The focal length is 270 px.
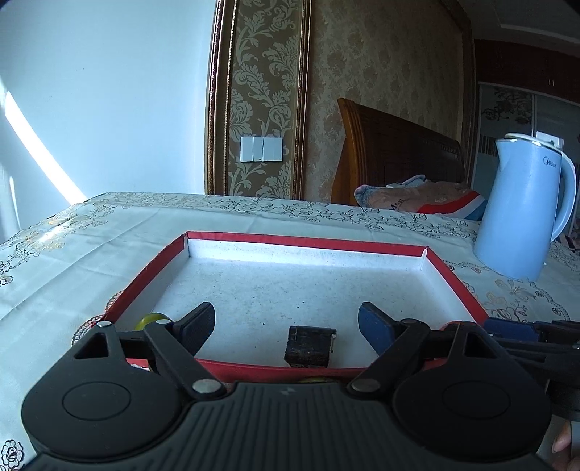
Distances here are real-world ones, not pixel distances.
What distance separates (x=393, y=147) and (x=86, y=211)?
141.1 centimetres

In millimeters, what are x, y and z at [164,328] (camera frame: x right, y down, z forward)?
(-46, 33, 91)

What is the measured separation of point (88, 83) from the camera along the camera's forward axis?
563 mm

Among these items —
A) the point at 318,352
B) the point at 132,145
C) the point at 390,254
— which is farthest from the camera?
the point at 132,145

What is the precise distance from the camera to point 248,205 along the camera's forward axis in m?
0.581

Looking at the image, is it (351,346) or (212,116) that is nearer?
(351,346)

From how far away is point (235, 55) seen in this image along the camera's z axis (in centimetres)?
74.8

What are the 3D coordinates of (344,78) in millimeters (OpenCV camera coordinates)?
(281, -792, 1120)

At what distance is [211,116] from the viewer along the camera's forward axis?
78.3 centimetres

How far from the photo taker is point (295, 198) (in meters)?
1.112

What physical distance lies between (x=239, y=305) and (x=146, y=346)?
0.582 feet

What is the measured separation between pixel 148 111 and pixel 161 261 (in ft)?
2.276

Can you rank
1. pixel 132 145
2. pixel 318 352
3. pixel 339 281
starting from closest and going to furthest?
1. pixel 318 352
2. pixel 339 281
3. pixel 132 145

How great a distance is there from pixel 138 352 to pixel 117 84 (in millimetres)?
898

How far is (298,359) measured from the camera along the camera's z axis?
169mm

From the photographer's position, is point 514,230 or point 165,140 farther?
point 165,140

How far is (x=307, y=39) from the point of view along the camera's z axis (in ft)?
2.868

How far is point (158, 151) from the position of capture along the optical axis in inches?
30.85

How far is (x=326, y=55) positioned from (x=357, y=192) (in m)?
0.657

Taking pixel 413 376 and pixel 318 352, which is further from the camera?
pixel 318 352

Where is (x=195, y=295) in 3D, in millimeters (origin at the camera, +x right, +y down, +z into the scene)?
(-93, 55, 264)

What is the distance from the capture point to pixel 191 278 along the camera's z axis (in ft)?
0.957

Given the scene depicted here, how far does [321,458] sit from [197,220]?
18.37 inches
